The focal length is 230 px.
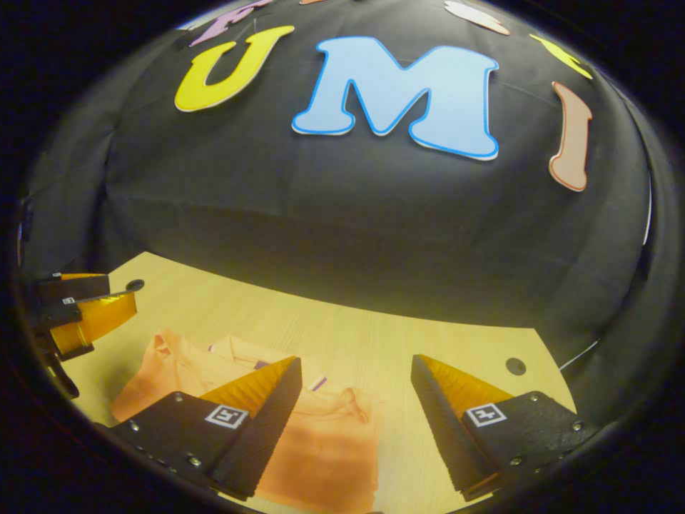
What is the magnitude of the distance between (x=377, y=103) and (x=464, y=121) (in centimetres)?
15.0

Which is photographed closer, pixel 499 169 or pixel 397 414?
pixel 397 414

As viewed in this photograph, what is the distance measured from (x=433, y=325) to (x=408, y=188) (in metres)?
0.30

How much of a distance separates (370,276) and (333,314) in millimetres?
108

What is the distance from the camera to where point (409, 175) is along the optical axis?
1.106 ft

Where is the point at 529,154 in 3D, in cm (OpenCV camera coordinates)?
(33.5, -21.9, 26.9)

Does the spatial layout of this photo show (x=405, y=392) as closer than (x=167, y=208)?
Yes

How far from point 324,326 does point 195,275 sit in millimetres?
341

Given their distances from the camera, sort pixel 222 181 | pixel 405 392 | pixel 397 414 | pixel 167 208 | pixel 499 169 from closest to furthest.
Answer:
1. pixel 397 414
2. pixel 405 392
3. pixel 499 169
4. pixel 222 181
5. pixel 167 208

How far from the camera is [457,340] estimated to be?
1.229 feet

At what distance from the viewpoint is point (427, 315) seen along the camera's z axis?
44.4 centimetres

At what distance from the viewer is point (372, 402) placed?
0.25 meters

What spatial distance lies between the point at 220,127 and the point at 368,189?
0.34 meters

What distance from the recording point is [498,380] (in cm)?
27.4

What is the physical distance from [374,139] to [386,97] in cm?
9.7

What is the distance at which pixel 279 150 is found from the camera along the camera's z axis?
0.35 m

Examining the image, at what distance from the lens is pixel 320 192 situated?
0.37 meters

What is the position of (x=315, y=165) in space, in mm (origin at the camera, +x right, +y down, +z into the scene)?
(-47, -175, 355)

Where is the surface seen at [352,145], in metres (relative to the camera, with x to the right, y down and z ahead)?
(0.013, -0.208, 0.333)

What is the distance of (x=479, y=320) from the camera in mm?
432

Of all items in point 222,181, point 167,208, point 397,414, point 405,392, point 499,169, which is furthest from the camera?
point 167,208

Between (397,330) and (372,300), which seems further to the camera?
(372,300)

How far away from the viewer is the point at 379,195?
0.36 metres
